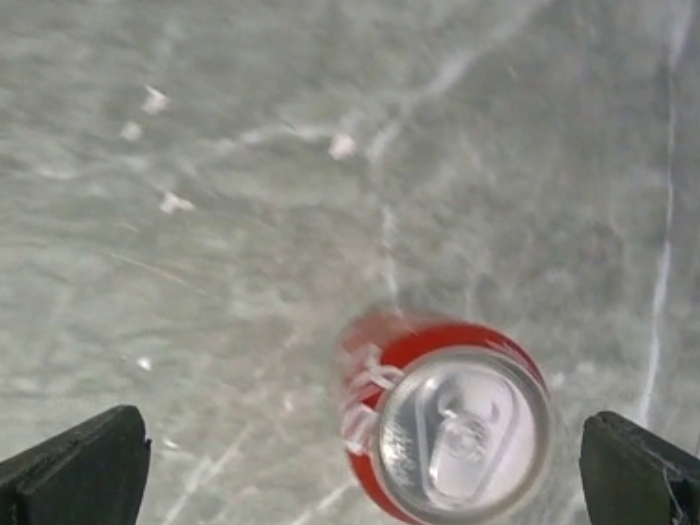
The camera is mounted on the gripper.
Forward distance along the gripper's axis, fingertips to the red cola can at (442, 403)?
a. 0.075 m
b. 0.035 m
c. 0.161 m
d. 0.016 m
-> b. 0.035 m
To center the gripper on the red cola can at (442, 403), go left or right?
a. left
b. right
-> b. right
